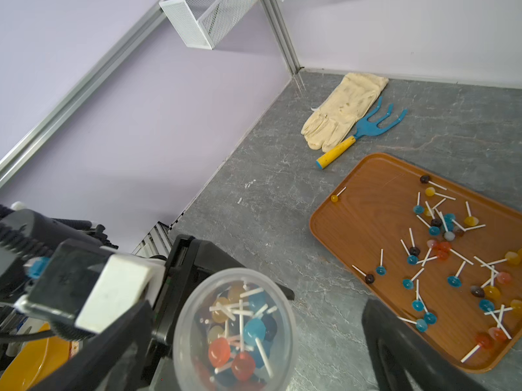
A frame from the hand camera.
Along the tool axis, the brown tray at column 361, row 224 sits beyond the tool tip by 29.0 cm.
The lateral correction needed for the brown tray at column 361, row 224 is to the right.
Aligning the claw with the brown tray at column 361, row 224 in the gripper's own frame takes 20.1 cm to the right and 15.6 cm down.
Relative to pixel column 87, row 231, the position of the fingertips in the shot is lower.
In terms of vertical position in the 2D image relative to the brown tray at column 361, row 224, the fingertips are further down.
